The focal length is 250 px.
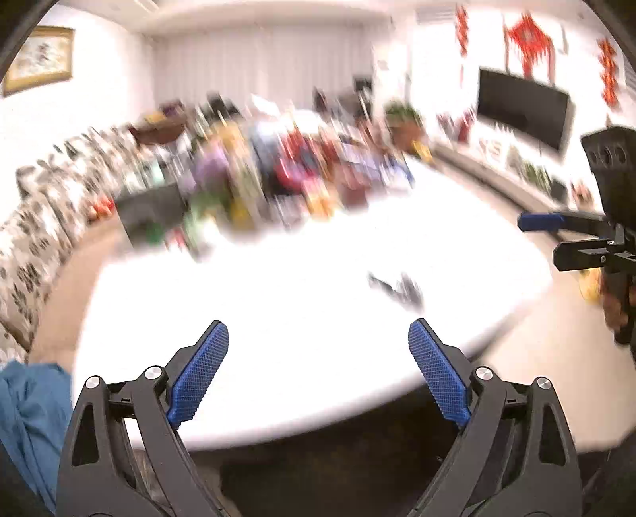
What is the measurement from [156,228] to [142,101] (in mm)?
3951

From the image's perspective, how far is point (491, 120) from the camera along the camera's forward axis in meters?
1.961

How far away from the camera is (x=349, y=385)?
0.202 m

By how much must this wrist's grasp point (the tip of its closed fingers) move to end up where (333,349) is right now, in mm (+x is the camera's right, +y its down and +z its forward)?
(13, 55, 102)

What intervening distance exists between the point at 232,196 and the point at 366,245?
0.764 feet

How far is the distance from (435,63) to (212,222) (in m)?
3.809

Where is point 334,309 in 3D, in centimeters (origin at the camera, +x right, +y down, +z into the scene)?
(1.7, 5.7, 27.2)

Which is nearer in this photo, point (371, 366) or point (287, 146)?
point (371, 366)

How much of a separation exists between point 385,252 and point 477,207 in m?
0.322

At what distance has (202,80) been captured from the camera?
3.174 meters

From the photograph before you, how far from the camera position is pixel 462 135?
2.451m

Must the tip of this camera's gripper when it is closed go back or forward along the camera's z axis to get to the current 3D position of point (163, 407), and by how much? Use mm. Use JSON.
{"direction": "back", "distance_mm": 78}

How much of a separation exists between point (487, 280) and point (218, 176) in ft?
1.507

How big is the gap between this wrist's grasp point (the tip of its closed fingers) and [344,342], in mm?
122

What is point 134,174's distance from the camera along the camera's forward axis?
37.5 cm

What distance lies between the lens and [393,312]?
0.875ft

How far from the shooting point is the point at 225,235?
1.224 ft

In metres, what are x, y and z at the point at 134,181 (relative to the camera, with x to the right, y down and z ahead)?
(-0.347, -0.143, 0.344)

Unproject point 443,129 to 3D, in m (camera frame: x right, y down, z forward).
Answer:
(1.693, -1.769, 2.708)

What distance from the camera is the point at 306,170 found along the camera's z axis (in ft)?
1.422

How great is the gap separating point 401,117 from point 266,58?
278.5 cm

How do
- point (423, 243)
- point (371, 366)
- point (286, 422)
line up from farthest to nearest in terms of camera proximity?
point (423, 243) → point (371, 366) → point (286, 422)

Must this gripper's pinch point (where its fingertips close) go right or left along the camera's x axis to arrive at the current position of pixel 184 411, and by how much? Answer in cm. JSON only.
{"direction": "left", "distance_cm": 4.4}

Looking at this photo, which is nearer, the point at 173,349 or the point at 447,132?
the point at 173,349

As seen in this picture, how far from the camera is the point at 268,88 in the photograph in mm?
3751

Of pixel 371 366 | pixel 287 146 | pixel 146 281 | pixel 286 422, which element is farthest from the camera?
pixel 287 146

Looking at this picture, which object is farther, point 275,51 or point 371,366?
point 275,51
